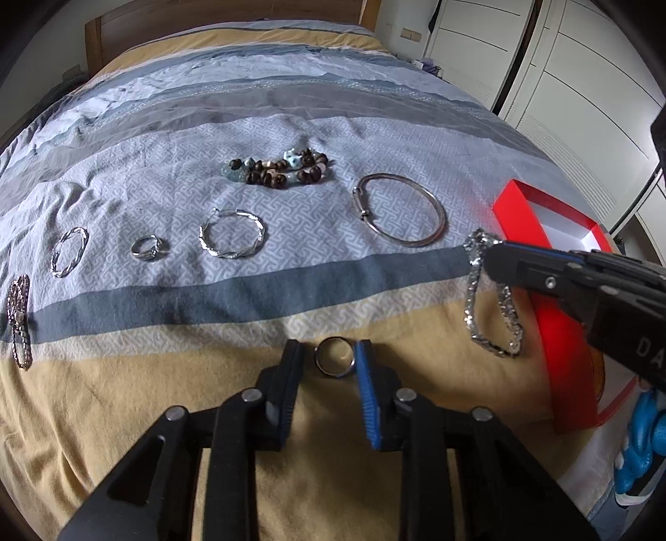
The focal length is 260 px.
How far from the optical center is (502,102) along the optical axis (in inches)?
36.81

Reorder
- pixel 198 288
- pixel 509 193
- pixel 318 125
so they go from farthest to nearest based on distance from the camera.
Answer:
pixel 318 125, pixel 509 193, pixel 198 288

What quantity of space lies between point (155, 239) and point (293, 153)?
0.399 ft

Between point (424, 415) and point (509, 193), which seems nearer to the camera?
point (424, 415)

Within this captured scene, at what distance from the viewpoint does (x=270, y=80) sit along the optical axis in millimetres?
323

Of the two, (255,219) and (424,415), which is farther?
(255,219)

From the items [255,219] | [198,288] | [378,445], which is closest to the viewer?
[378,445]

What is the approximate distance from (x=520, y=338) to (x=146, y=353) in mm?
202

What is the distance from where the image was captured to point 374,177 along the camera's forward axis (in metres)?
0.184

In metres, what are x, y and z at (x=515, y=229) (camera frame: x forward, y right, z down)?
(0.166, 0.152, -0.041)

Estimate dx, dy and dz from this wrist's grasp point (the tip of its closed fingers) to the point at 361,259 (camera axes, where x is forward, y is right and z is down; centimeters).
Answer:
(1.1, 1.8, -4.6)

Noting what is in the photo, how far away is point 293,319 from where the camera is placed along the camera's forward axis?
0.386 feet

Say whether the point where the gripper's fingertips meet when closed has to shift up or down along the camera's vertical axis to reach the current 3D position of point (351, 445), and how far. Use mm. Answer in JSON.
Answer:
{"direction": "down", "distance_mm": 34}

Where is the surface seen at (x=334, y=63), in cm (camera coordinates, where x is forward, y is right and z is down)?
(47.4, 1.3, -54.8)

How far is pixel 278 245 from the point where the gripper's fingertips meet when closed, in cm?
6.1

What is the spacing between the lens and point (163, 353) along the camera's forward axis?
9.3 centimetres

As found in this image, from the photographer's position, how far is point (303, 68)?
40.2 centimetres

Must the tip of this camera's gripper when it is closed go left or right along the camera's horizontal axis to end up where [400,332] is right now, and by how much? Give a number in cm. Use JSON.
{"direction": "right", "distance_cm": 3.5}

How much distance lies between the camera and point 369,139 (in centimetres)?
21.9

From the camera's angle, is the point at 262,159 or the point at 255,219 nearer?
the point at 255,219

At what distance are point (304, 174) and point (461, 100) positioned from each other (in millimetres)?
625

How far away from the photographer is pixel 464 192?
0.194m

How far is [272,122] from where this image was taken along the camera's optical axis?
8.33 inches

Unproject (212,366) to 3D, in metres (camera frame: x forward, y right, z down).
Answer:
(0.096, -0.050, 0.037)

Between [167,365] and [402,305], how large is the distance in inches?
4.66

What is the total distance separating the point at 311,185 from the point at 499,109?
157.6cm

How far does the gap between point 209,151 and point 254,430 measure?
8.00 inches
